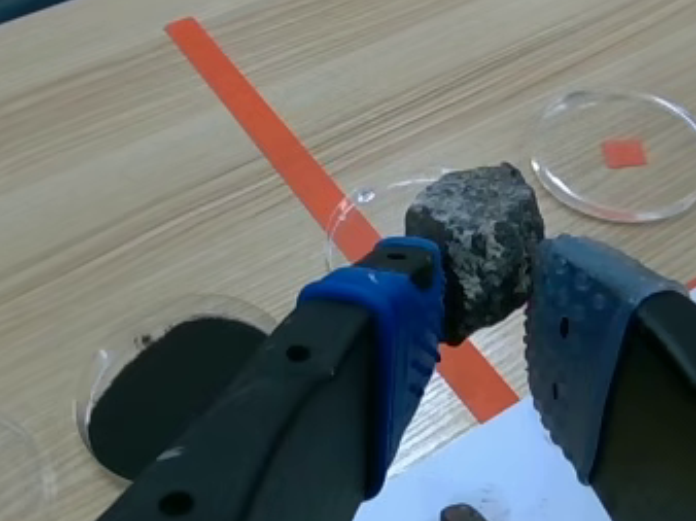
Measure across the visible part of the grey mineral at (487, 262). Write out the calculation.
Physical span ≈ 3.2 cm
Edges: (456, 171), (507, 317)
Span in pixels = sqrt((507 - 456)^2 + (317 - 171)^2) = 155 px
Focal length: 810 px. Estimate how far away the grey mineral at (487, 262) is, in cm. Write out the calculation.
Depth = focal length * physical span / span in pixels = 810 * 3.2 / 155 = 16.7 cm
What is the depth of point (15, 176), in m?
0.411
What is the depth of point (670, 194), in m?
0.392
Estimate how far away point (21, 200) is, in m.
0.400
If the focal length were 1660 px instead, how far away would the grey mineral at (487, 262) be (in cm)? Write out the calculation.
Depth = focal length * physical span / span in pixels = 1660 * 3.2 / 155 = 34.3 cm
